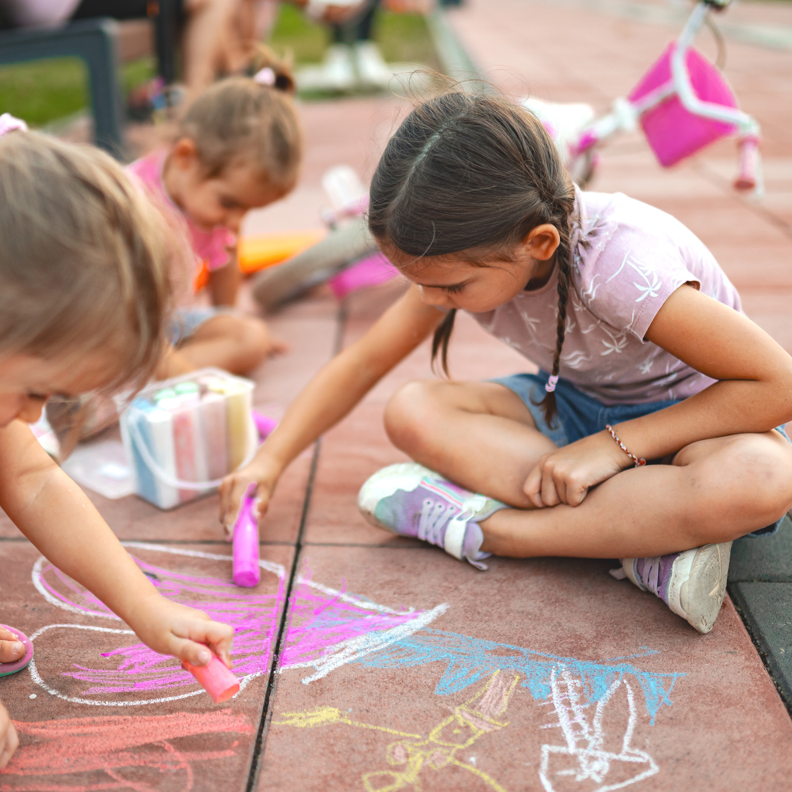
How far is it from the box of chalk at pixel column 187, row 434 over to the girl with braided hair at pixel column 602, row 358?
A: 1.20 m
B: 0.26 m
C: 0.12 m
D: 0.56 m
D: 0.56 m
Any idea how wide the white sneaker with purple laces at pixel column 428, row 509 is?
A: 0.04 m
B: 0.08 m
B: 0.08 m
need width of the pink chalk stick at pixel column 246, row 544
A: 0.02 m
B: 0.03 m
B: 0.03 m
